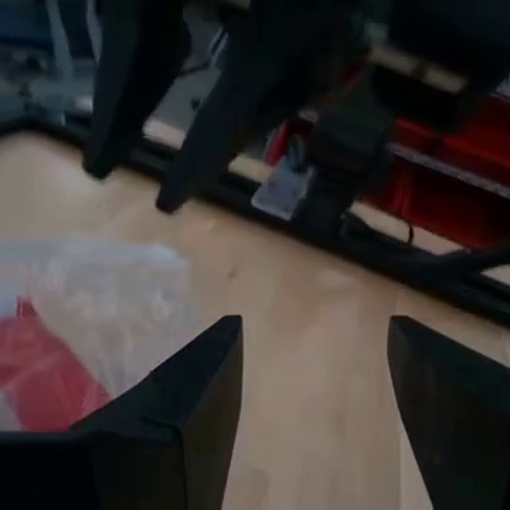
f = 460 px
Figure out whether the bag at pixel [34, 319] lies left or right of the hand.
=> left
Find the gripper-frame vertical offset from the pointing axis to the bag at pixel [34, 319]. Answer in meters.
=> 0.07 down
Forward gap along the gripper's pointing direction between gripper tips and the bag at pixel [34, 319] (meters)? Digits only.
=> 0.15
